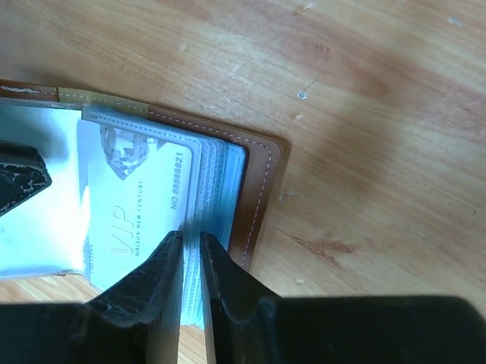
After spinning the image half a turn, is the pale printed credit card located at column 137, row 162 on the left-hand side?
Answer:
No.
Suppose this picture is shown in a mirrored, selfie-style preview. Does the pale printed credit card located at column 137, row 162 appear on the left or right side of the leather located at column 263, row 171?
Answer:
Right.
